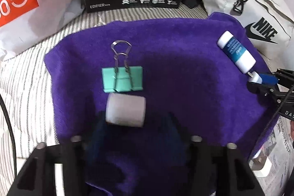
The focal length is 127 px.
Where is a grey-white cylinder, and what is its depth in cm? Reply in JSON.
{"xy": [125, 113], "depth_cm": 10.2}
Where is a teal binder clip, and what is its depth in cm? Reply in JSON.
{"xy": [122, 79], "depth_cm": 13.0}
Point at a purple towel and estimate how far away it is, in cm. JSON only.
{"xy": [187, 87], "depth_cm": 14.7}
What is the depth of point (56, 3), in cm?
14.3
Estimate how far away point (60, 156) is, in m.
0.062
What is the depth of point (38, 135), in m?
0.109
